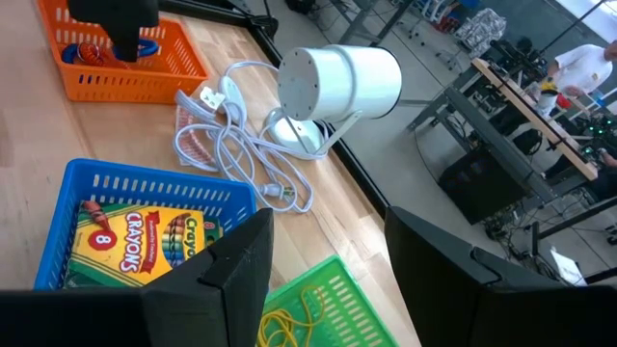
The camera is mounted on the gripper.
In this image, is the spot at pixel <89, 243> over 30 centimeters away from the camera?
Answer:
Nope.
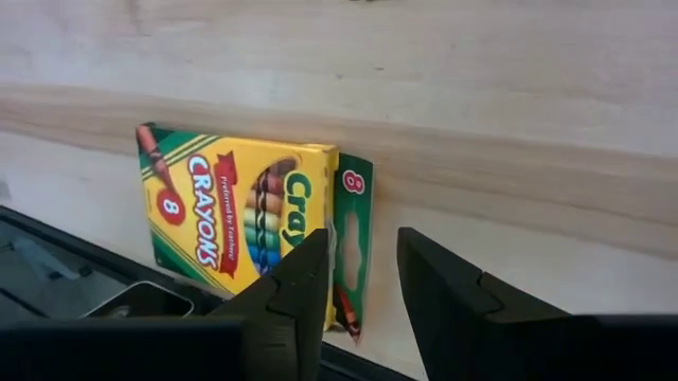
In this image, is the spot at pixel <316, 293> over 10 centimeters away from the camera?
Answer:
Nope.
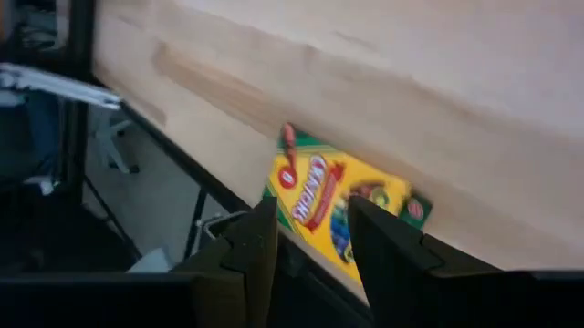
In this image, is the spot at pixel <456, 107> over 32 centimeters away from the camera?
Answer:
Nope.
